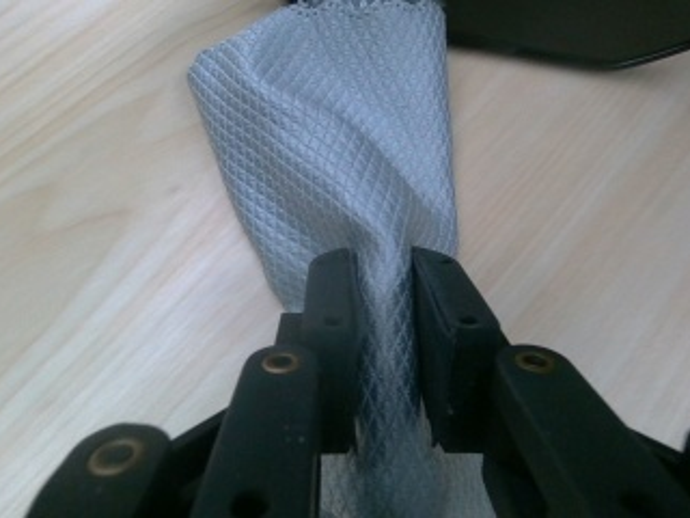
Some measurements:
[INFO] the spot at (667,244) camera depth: 14.3 cm
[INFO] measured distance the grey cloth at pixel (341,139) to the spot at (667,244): 10.9 cm
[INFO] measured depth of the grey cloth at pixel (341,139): 10.0 cm
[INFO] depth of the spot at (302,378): 6.6 cm
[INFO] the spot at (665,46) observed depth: 14.6 cm
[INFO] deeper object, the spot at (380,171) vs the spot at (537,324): the spot at (537,324)
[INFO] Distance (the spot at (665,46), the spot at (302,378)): 15.6 cm
